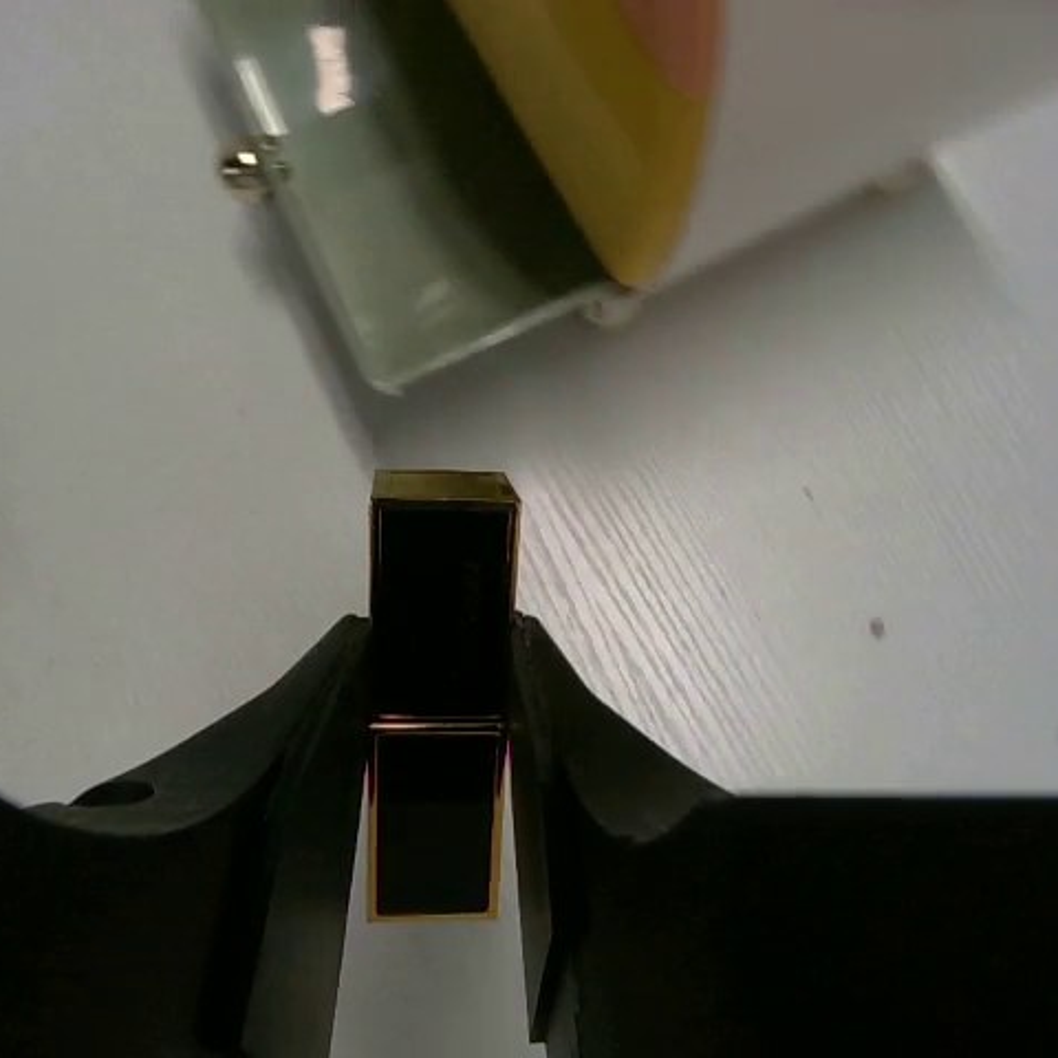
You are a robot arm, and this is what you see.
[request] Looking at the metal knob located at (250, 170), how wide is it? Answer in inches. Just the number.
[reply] 0.8
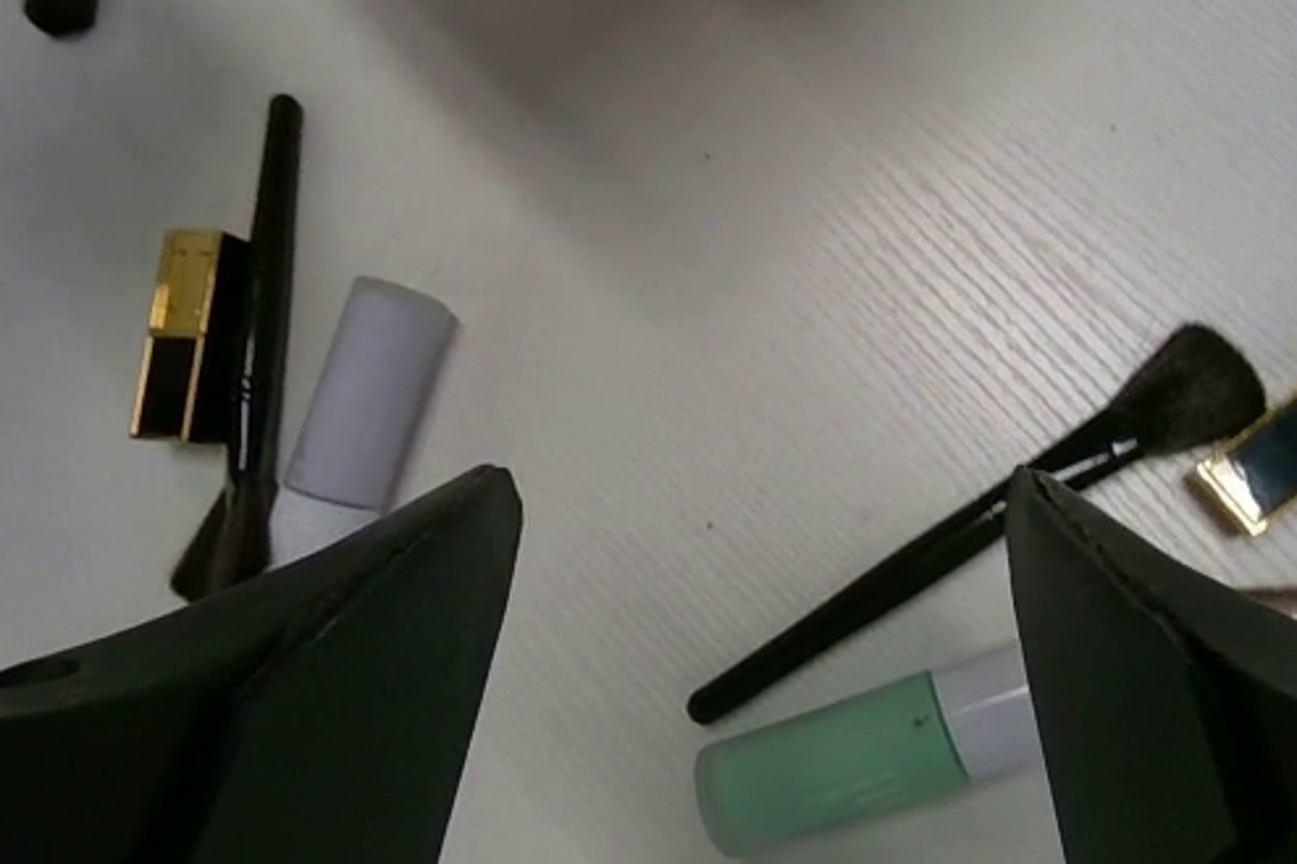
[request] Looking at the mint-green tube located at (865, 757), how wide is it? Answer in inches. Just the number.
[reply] 1.2
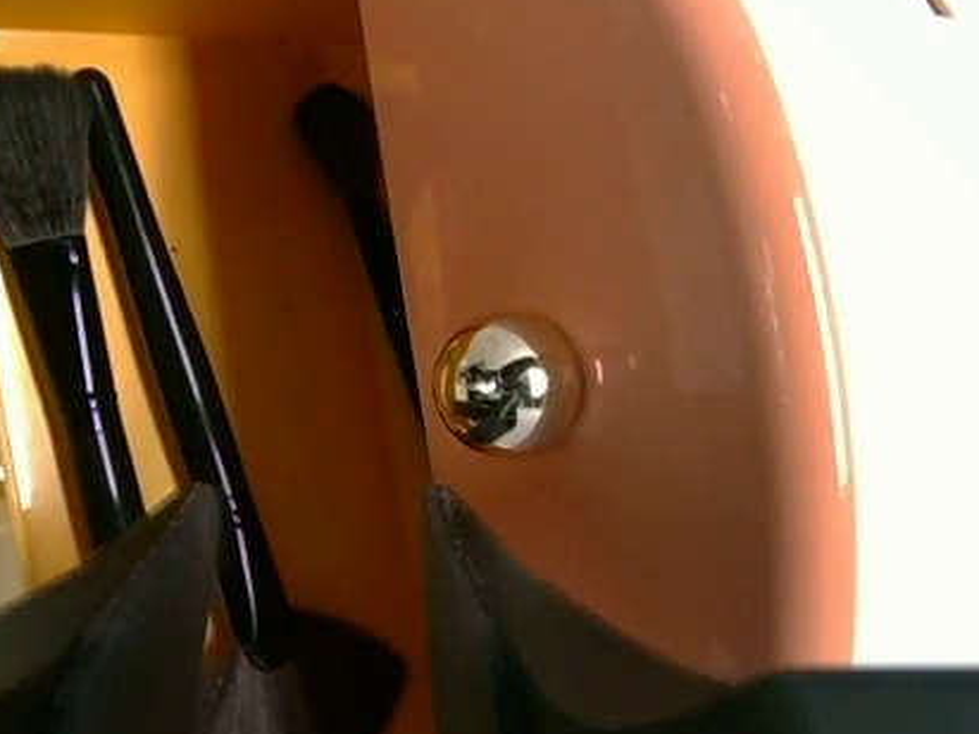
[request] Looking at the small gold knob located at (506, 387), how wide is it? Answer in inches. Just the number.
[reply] 0.9
